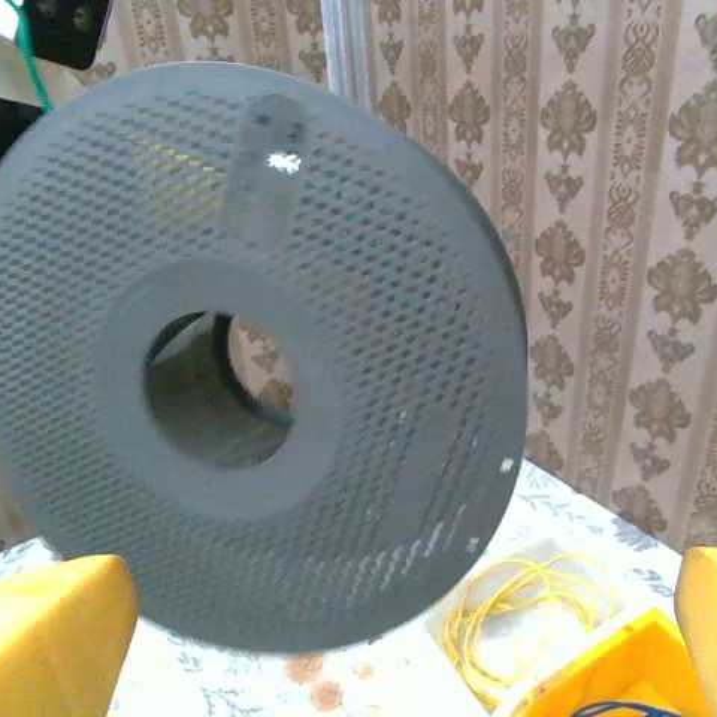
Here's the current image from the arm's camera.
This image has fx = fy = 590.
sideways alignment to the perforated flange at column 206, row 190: 6cm left
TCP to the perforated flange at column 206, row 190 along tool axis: 10cm
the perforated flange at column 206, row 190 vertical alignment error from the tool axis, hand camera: 4cm up
